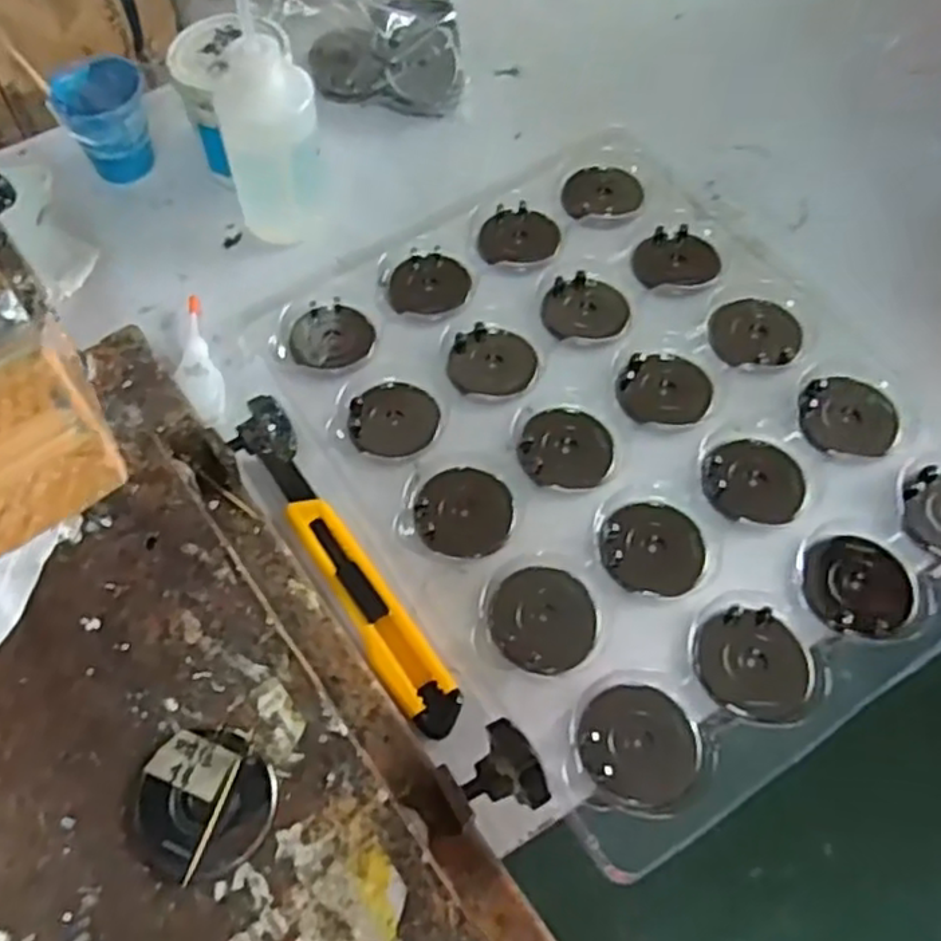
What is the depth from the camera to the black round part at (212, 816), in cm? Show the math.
Edge pixels: (203, 728), (203, 881)
Actual size across the line of sight ≈ 6.2 cm
Apparent size = 881 − 728 = 153 px
Focal length ≈ 820 px
Depth = focal length × actual size ÷ apparent size = 820 × 6.2 ÷ 153 = 33.2 cm
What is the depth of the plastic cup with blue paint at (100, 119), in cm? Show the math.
Edge pixels: (110, 55), (111, 183)
Actual size across the line of sight ≈ 9.4 cm
Apparent size = √((111 − 110)² + (183 − 55)²) = 128 px
Depth = focal length × actual size ÷ apparent size = 820 × 9.4 ÷ 128 = 60.2 cm
